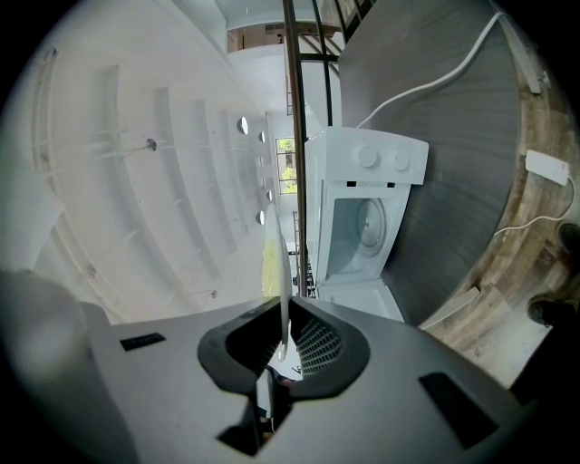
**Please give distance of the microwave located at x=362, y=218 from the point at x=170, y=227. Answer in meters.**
~3.74 metres

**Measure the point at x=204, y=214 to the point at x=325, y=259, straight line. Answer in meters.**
~4.58 metres

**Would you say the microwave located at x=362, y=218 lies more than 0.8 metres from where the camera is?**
no

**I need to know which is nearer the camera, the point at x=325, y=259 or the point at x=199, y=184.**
the point at x=325, y=259

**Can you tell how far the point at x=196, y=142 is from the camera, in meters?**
~3.22 metres

